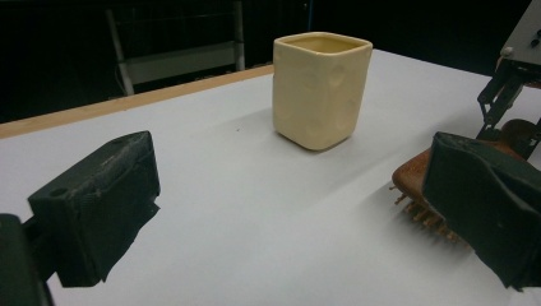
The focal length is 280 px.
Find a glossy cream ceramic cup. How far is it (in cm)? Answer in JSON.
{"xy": [322, 60], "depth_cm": 24.7}
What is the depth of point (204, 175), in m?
0.27
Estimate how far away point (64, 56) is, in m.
1.28
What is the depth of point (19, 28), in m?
1.21
